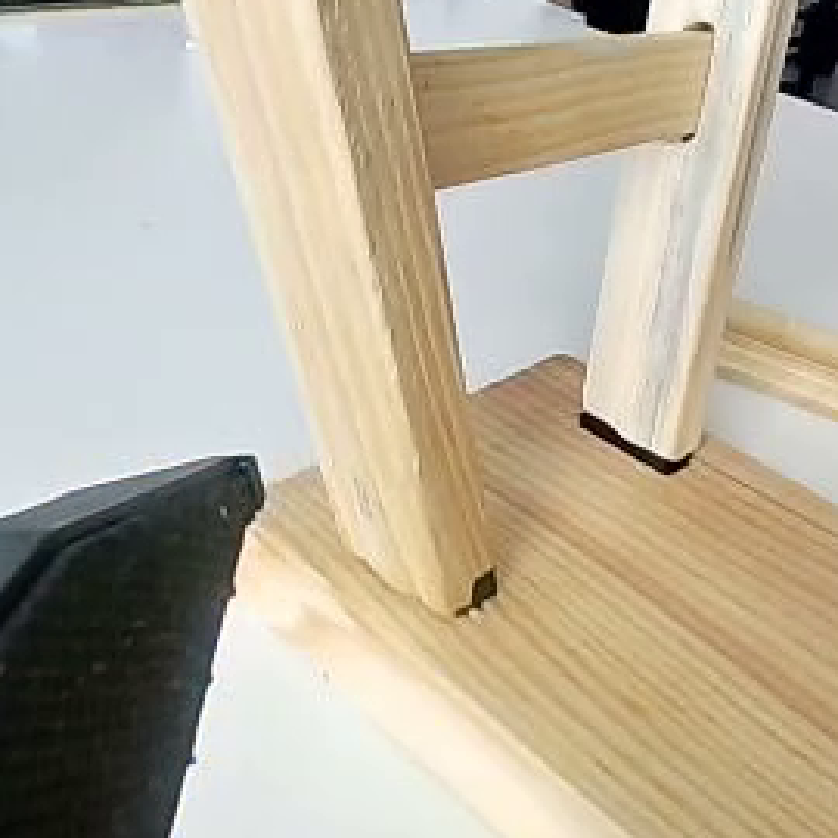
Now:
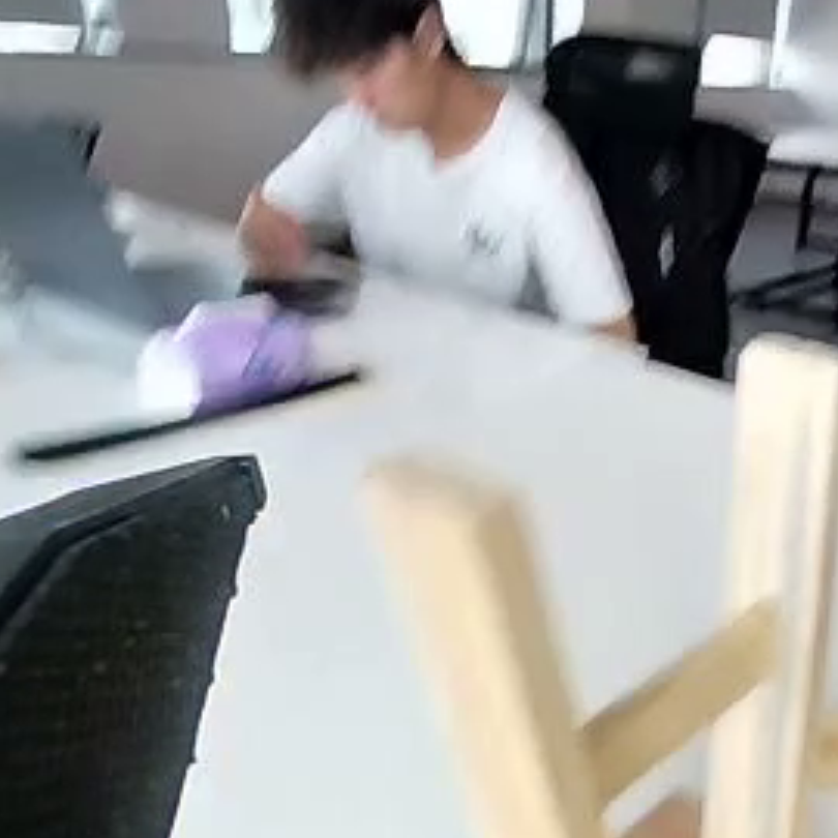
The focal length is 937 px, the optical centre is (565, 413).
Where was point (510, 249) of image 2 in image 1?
out of view
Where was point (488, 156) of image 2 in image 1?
out of view
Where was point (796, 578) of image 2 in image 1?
out of view
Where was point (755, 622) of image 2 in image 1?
[682, 50]
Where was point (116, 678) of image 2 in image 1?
on the gripper
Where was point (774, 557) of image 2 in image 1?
out of view
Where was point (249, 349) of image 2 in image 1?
out of view
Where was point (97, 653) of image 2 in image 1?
on the gripper
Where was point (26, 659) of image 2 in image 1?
on the gripper
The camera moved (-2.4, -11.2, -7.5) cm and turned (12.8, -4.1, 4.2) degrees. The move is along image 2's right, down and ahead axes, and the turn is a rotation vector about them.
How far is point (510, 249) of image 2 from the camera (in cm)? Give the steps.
Match in image 1: out of view, so can't triangulate
Estimated depth ≈ 126.1 cm
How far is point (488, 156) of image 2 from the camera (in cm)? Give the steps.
Match in image 1: out of view, so can't triangulate
Estimated depth ≈ 123.5 cm
